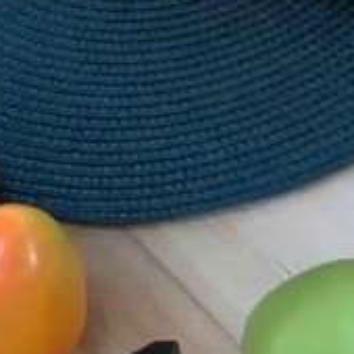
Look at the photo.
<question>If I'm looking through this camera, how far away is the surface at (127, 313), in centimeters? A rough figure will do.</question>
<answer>25 centimeters</answer>
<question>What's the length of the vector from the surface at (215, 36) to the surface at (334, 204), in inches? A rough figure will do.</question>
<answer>3 inches</answer>
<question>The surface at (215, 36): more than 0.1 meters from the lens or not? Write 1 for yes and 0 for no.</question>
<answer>1</answer>
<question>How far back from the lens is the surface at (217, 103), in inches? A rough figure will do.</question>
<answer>11 inches</answer>
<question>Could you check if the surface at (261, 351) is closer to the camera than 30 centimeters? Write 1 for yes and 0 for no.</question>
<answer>1</answer>
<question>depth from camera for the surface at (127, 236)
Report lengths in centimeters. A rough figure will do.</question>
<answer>26 centimeters</answer>
